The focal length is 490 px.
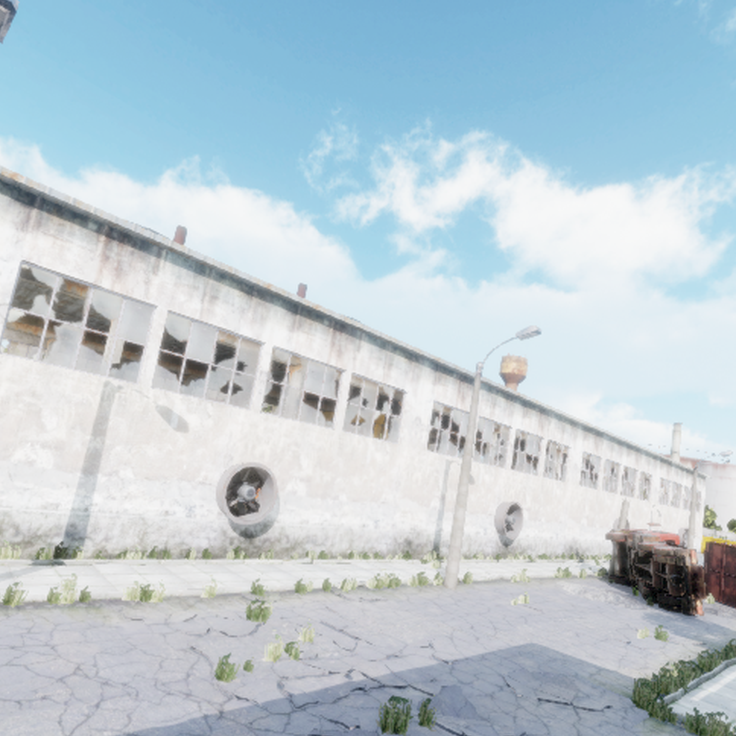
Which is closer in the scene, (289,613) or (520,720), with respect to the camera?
(520,720)

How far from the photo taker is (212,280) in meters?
17.1

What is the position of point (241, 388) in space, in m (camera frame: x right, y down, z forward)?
(-9.07, 1.58, 34.39)

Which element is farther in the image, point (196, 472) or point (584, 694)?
point (196, 472)

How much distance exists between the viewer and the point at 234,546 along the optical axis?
17.0 meters

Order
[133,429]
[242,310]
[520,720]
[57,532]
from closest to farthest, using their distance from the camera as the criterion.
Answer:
[520,720]
[57,532]
[133,429]
[242,310]

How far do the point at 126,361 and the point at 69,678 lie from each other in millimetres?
27984

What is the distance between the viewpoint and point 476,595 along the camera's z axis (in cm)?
1780

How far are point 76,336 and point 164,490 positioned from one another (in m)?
19.6

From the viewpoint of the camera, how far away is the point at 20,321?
28.2 m

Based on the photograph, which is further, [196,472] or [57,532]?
[196,472]

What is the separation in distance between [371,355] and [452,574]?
32.3 ft

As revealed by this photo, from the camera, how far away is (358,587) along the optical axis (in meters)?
15.9

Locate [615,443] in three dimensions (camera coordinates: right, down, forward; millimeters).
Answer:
(20641, 6458, 40942)

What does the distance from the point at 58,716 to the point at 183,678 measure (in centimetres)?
199

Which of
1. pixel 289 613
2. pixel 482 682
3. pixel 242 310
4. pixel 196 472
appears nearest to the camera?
pixel 482 682

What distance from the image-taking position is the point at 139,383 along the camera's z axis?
50.1 ft

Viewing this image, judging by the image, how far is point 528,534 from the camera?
30997 millimetres

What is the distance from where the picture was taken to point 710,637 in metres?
17.3

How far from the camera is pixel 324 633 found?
35.6 feet

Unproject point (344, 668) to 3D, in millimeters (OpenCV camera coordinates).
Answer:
(-464, 5913, 9093)

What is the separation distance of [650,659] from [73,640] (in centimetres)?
1461

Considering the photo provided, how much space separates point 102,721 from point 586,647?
12.7 meters
